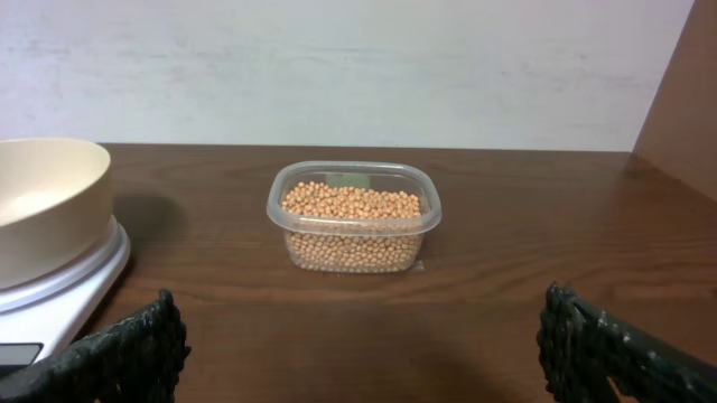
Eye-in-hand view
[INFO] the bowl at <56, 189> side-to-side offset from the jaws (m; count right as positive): -0.291
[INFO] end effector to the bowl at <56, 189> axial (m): 0.247
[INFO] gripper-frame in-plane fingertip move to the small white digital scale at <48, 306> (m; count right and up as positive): (-0.235, -0.118)
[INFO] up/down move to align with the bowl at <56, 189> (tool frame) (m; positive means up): -0.065
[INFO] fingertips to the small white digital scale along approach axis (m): 0.143
